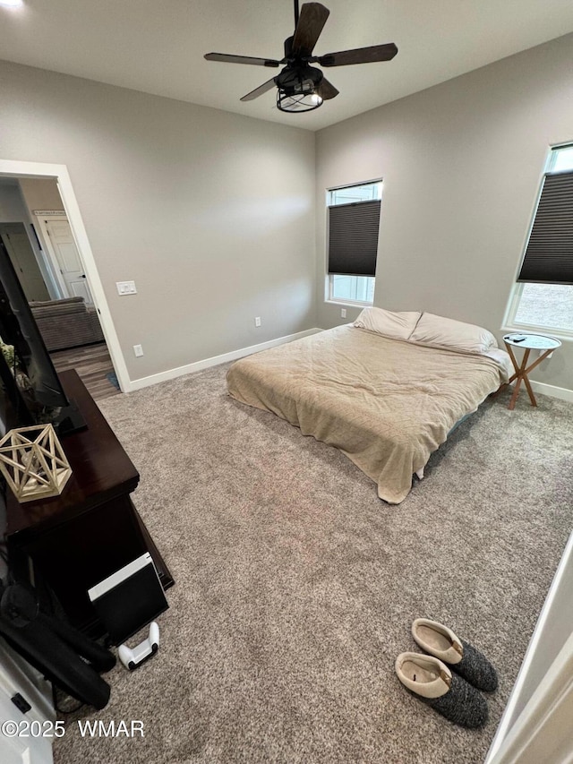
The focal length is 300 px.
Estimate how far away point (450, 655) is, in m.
1.083
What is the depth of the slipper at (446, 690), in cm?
100.0
